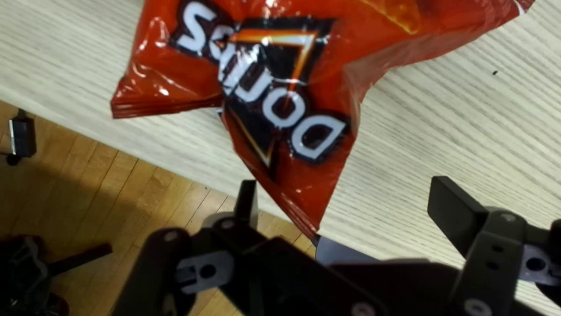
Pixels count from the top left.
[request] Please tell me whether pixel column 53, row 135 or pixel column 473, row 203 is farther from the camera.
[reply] pixel column 53, row 135
